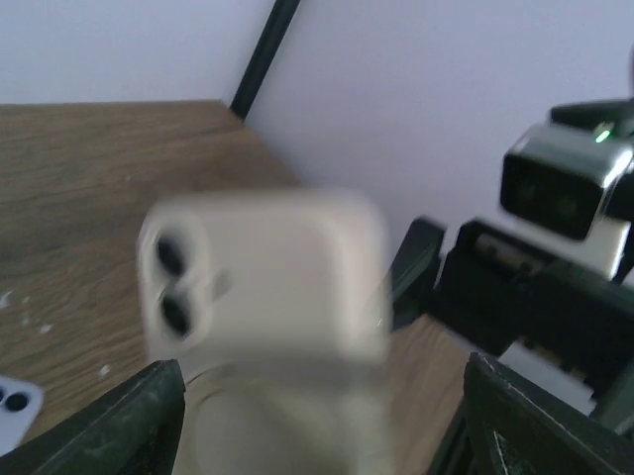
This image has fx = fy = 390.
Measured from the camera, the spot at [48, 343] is 0.35 m away.
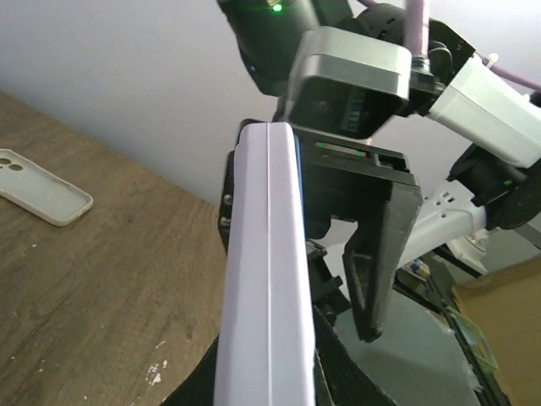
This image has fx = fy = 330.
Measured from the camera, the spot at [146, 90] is 0.64 m away.
